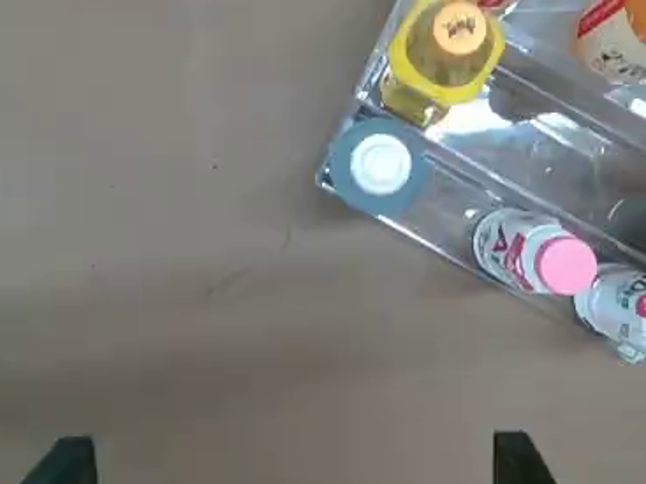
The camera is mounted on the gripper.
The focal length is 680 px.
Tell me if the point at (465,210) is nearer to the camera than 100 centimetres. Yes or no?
Yes

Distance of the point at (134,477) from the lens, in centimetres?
69.1 centimetres

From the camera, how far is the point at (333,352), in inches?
26.4 inches

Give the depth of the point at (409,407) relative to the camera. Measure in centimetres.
67.3 centimetres

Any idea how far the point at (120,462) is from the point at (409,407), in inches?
11.4 inches

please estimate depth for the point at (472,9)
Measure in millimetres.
343 millimetres

